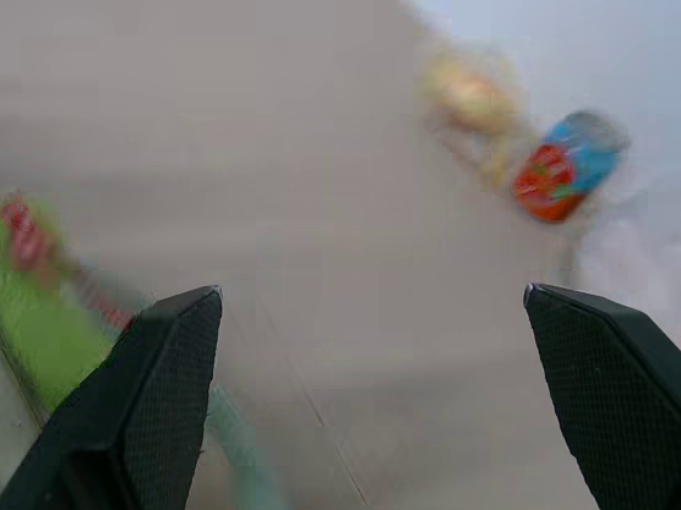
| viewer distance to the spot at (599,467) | 7.7 centimeters |
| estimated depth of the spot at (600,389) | 7.7 centimeters |
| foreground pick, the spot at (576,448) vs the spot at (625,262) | the spot at (576,448) |
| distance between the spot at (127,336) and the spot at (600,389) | 7.4 centimeters |
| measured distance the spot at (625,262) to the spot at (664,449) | 32.7 centimeters |
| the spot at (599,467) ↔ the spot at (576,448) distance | 0.7 centimeters |
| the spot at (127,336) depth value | 7.3 centimeters |
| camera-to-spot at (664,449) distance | 6.4 centimeters |
